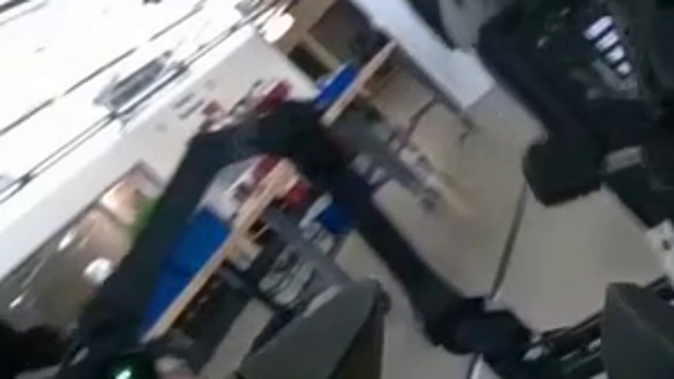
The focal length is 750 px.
Give me the range from the camera to point (17, 76). Report lengths in m. Round it. -> Around 4.8 metres
What is the depth value of point (58, 99), in m? Round it. -> Around 4.8 metres
Can you tell me which is farther away, point (640, 44) or point (465, 345)? -> Point (465, 345)
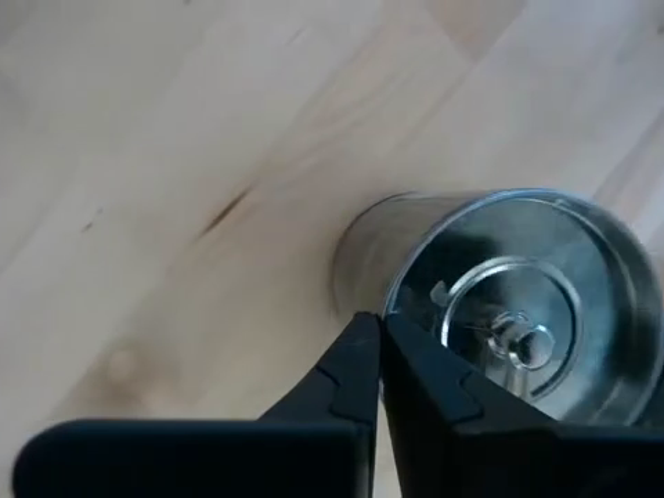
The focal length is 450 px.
Give me the range from the camera to point (289, 292). Report lengths in m. Round it. -> Around 0.2 metres
What is the depth value of point (242, 393), in m? Round it. -> Around 0.2 metres
Can you tell me which is farther away, point (635, 166) or point (547, 238)? -> Point (635, 166)
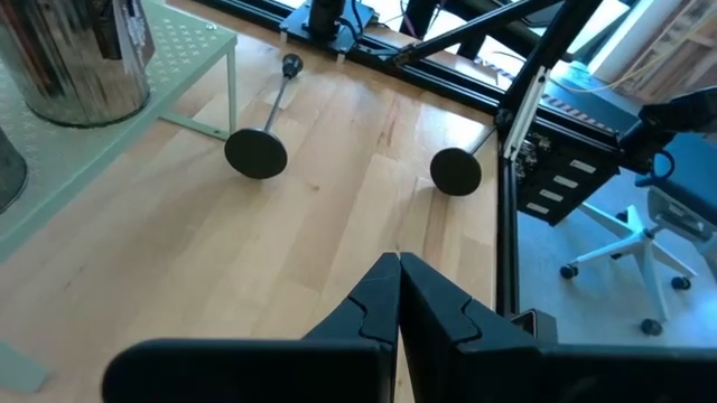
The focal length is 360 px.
Give me the range from the camera to point (46, 282). Report lengths in m. Round it. -> Around 0.3 metres
What is the depth value of point (678, 239), in m? Round it. -> Around 1.9 metres
Can you tell me which is farther away, point (113, 152) or point (352, 255)? -> Point (352, 255)
